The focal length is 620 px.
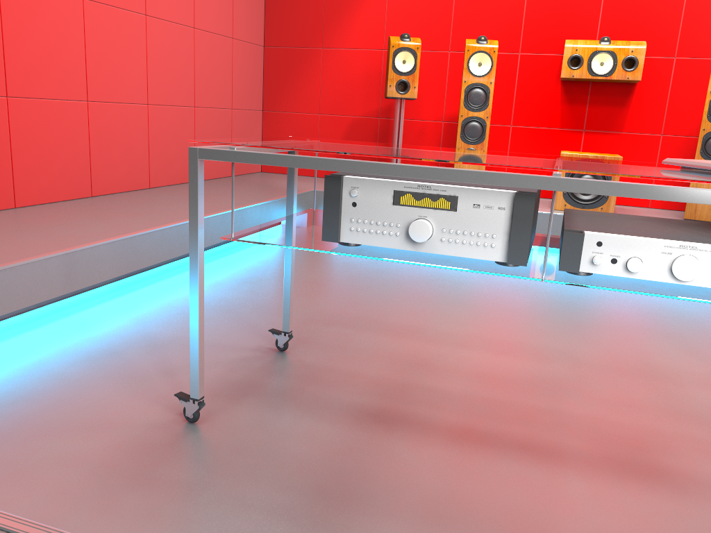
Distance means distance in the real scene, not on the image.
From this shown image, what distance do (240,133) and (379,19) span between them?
4.44 ft

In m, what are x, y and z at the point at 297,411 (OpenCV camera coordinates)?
(-0.15, 0.38, 1.61)

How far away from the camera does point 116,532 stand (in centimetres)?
112

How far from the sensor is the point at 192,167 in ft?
4.45

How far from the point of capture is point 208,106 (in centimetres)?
429

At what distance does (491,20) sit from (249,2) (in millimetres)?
1796

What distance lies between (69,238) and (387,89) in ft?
8.07

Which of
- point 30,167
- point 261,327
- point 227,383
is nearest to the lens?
point 227,383

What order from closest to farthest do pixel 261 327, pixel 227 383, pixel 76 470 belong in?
1. pixel 76 470
2. pixel 227 383
3. pixel 261 327

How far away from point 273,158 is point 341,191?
0.16m

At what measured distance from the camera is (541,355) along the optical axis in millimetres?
2113

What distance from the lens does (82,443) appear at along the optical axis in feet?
4.62

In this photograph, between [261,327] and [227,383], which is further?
[261,327]

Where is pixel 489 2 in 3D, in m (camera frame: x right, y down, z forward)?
(0.94, -1.86, 4.34)

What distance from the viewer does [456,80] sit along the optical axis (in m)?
4.52

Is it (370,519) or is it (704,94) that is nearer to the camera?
(370,519)

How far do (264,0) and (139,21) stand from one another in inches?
62.5

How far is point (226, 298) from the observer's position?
2541 millimetres

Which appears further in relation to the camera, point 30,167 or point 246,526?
point 30,167

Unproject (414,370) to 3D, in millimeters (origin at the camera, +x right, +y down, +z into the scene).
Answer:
(185, 326, 1921)

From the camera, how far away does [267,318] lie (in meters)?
2.33

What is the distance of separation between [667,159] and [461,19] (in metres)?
3.39

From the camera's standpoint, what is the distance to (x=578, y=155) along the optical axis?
3.80 meters
